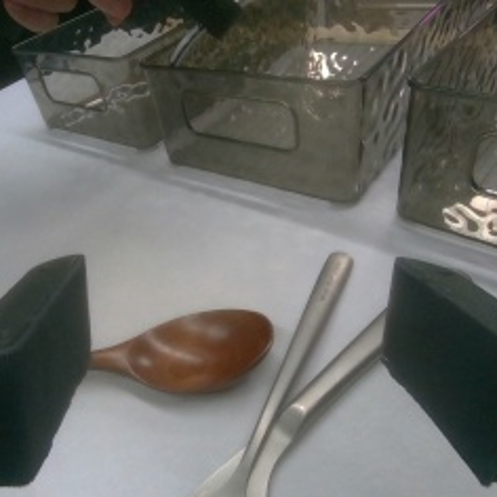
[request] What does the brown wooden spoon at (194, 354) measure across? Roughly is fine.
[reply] The brown wooden spoon at (194, 354): about 3 cm.
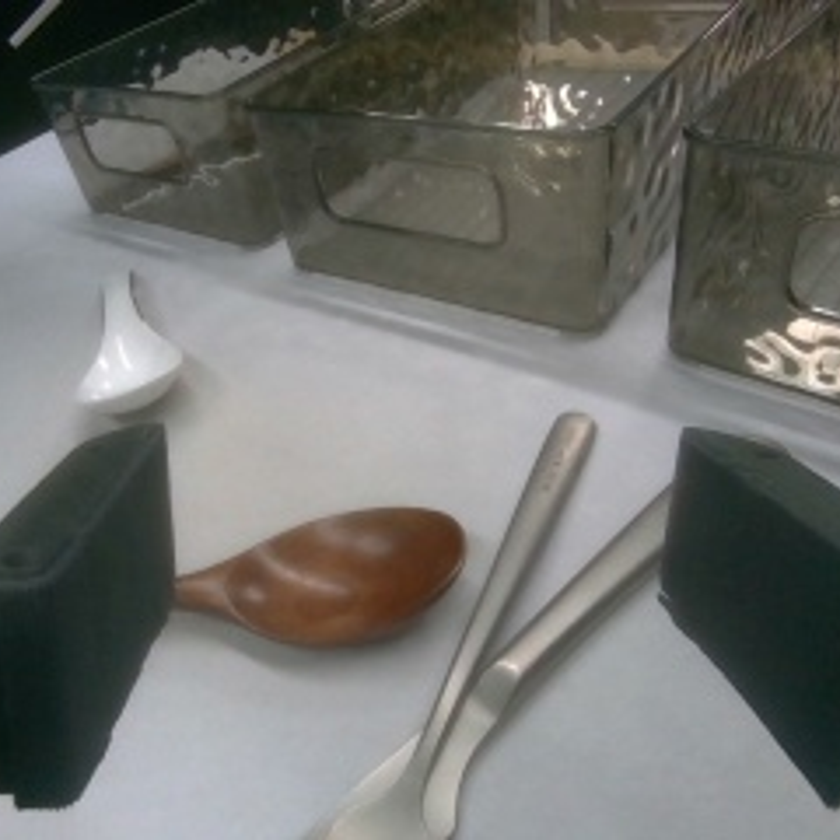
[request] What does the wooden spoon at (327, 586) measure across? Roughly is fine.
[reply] The wooden spoon at (327, 586): about 3 cm.
